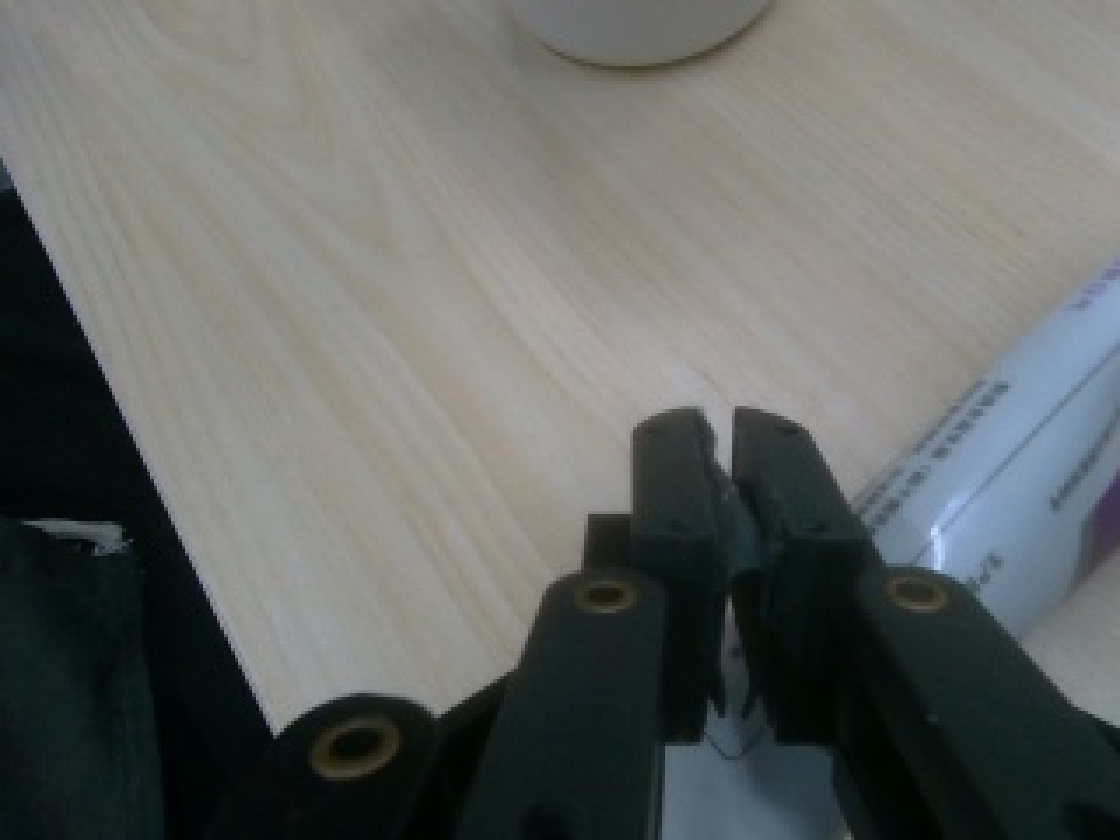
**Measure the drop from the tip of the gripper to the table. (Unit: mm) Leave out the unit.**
23

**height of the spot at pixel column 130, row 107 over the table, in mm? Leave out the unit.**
0

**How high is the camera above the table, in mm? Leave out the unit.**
130

